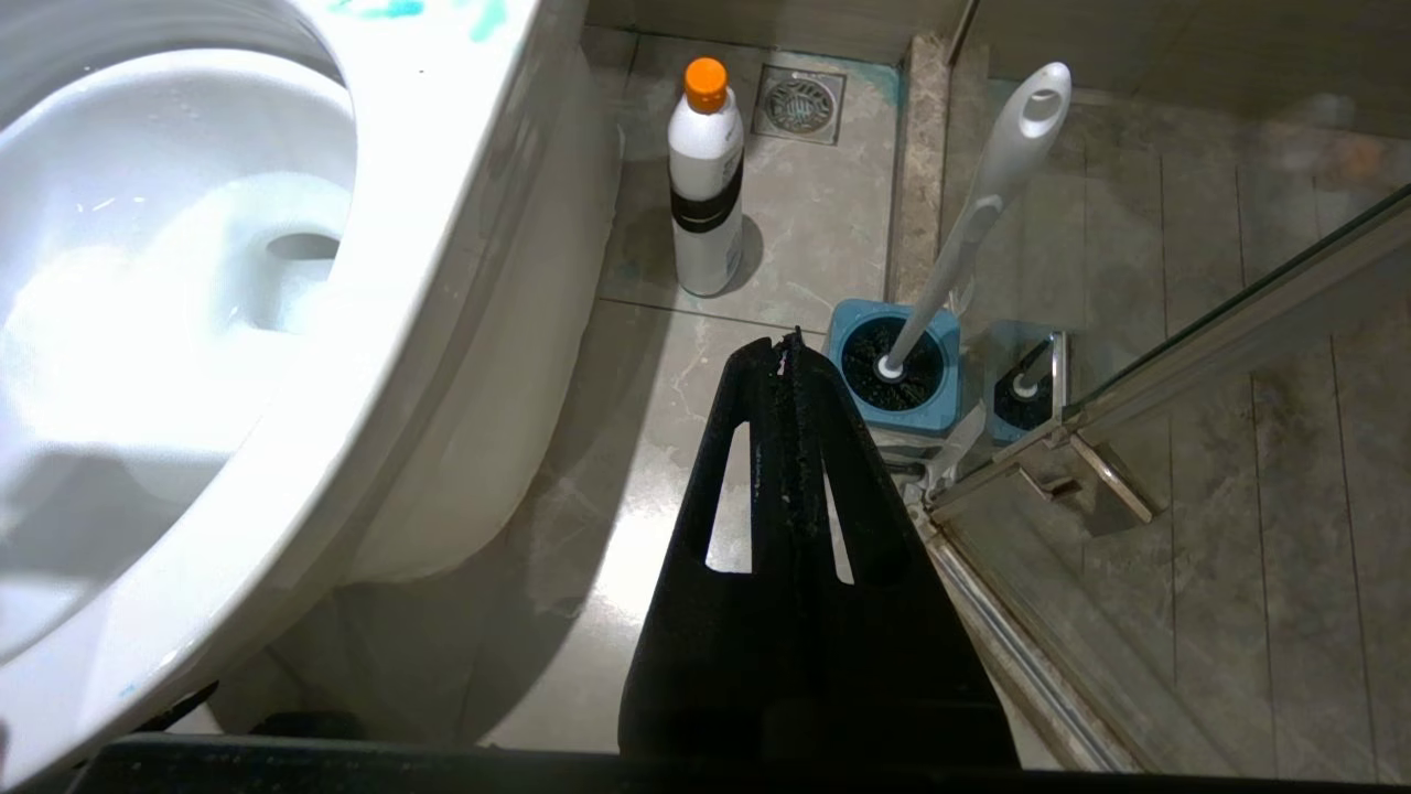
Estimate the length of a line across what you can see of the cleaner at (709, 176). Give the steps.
True span ~ 6.2 cm
Edges: (669, 176), (742, 176)
Span in the image = 742 - 669 = 73 px
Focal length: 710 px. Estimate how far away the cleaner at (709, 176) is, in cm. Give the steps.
Depth = focal length * true span / span in the image = 710 * 6.2 / 73 = 60.3 cm
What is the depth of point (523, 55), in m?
0.35
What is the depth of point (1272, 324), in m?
0.23
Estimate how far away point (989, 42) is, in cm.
74.6
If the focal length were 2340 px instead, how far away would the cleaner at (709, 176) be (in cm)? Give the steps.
Depth = focal length * true span / span in the image = 2340 * 6.2 / 73 = 198.7 cm
